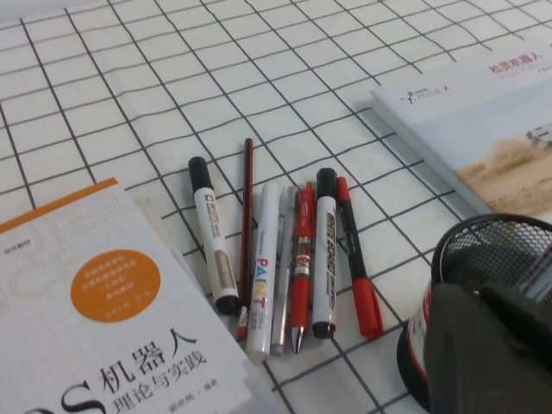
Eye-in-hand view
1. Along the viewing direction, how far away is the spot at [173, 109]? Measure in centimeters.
48.0 centimeters
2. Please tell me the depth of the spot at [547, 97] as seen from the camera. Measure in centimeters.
48.3 centimeters
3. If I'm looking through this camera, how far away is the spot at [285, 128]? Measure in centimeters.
46.8 centimeters
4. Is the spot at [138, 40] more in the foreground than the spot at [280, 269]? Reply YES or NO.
NO
